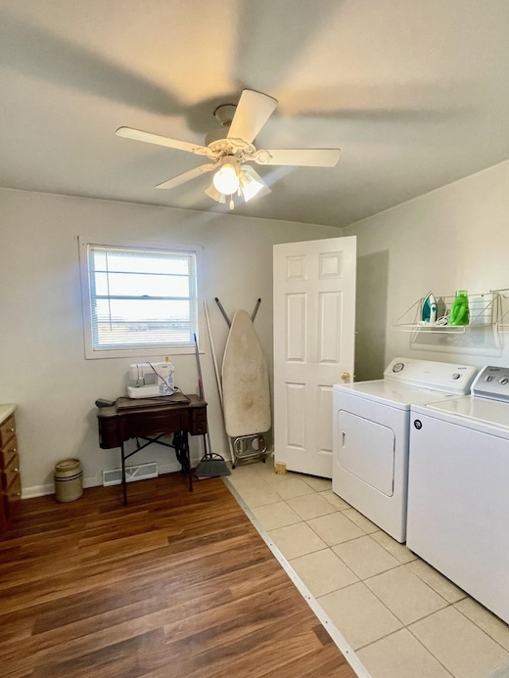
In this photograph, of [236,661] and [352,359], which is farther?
[352,359]

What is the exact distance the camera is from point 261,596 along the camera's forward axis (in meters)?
1.60

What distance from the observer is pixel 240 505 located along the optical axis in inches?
96.9

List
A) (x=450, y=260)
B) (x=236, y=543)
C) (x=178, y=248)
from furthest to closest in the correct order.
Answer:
1. (x=178, y=248)
2. (x=450, y=260)
3. (x=236, y=543)

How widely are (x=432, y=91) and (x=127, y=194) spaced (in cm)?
213

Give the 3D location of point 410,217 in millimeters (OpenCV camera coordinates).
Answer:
(1320, -1008, 2842)

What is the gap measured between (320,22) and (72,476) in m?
3.07

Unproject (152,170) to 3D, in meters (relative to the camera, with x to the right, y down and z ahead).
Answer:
(-0.68, -1.11, 2.26)

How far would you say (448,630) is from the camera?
140 cm

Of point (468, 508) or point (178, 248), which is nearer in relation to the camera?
point (468, 508)

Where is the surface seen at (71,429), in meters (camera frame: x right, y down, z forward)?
(-1.54, 0.77, 2.72)

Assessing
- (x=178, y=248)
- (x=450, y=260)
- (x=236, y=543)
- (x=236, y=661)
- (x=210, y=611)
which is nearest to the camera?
(x=236, y=661)

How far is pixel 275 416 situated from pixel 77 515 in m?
1.75

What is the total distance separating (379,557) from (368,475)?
0.49 metres

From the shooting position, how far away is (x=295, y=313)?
2897mm

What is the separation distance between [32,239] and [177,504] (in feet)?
7.77

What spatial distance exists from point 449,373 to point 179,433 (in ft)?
7.37

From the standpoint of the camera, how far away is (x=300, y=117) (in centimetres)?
169

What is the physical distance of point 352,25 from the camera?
1.18 metres

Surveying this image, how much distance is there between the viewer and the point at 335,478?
2.58 metres

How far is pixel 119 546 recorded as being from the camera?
2027 mm

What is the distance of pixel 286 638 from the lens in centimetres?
137

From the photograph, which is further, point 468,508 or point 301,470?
point 301,470
